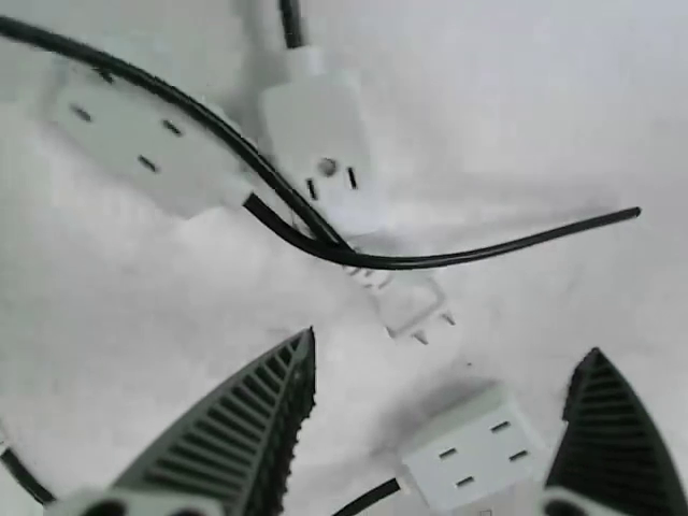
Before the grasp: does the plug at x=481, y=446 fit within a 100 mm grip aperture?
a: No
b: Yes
b: Yes
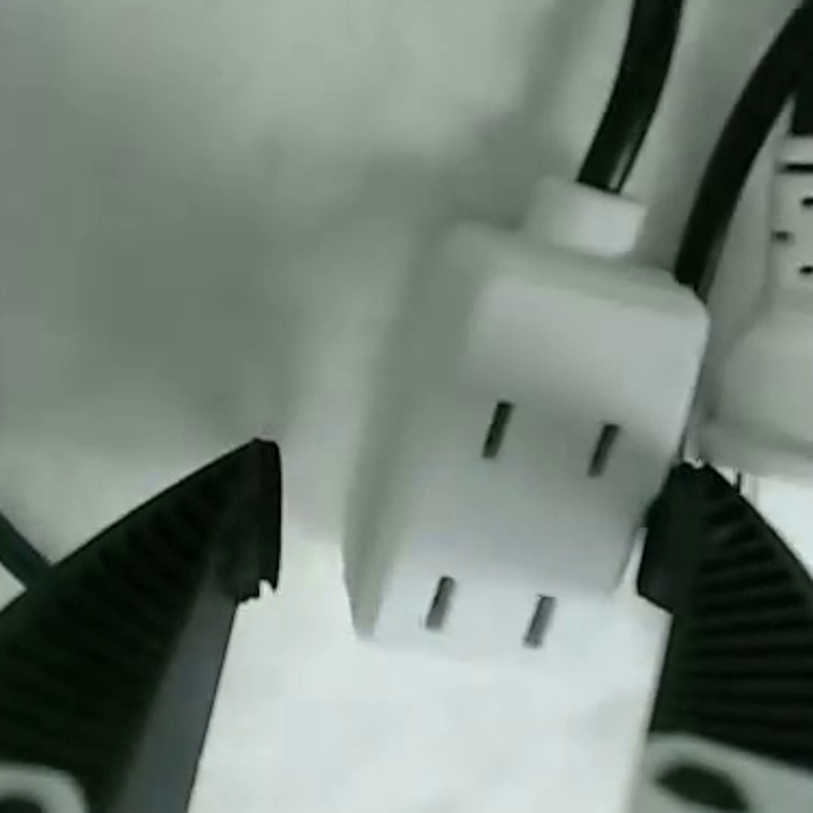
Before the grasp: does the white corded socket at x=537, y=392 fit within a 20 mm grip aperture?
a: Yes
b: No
b: No
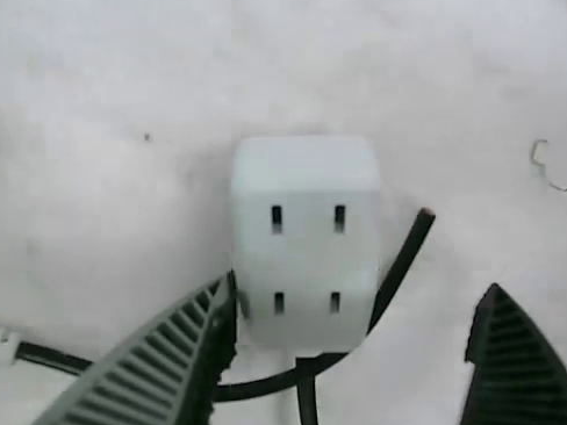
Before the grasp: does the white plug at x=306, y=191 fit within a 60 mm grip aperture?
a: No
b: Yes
b: Yes
